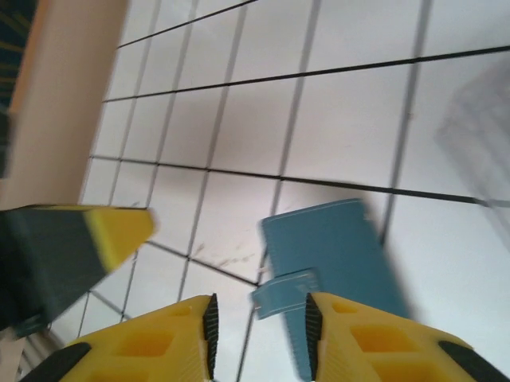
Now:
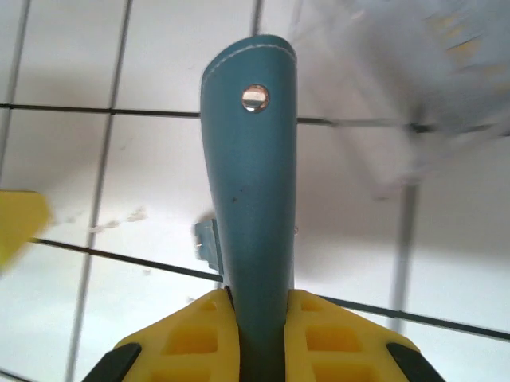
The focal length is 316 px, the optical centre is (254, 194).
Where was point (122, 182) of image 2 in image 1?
hidden
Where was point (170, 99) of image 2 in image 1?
[329, 171]
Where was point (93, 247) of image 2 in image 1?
[260, 283]
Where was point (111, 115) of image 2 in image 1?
[280, 181]
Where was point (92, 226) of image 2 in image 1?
[261, 267]
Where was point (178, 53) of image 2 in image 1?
[338, 133]
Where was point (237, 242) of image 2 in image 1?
moved
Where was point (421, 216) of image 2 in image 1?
out of view
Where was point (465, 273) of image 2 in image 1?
out of view
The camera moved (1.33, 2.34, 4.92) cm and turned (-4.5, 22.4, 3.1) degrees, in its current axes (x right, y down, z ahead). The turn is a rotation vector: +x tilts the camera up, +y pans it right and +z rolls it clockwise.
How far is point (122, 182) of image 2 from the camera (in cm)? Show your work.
Same point in image 1: hidden, so can't triangulate
Estimated depth ≈ 21.5 cm
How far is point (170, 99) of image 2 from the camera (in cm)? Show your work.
Same point in image 1: (329, 171)
Lens distortion: small
With the camera's turn undone = (329, 171) rotated by (4.5, -22.4, -3.1) degrees = (202, 145)
Shift in y = 145 - 99 = 46 px
Pixels from centre = 145 - 194 = -49 px
Depth = (focal length · move down - pixels from centre · move ahead) / shift = (316 · 2.34 - (-49) · 4.92) / 46 = (739.44 - (-241.08)) / 46 = 980.52 / 46 = 21.3 cm
